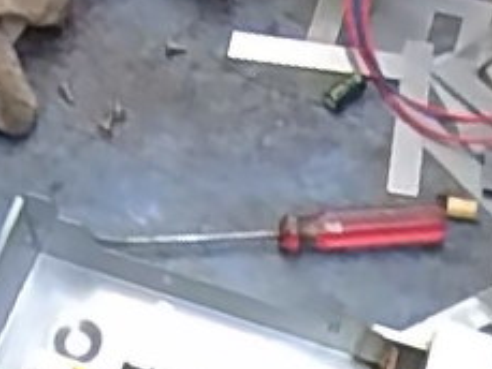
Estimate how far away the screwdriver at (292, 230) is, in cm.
41.5
